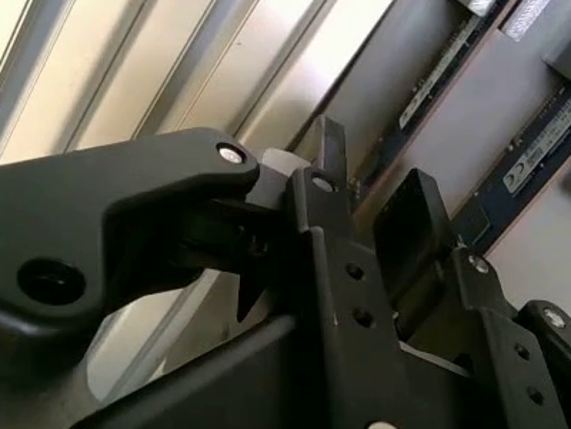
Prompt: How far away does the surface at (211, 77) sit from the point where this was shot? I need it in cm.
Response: 16.1

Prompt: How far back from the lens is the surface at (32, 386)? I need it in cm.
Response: 6.6

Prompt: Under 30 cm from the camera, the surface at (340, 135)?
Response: yes

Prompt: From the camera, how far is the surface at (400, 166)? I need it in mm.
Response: 163

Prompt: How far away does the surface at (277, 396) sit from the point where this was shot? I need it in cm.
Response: 7.2

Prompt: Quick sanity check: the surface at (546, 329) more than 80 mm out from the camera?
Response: yes

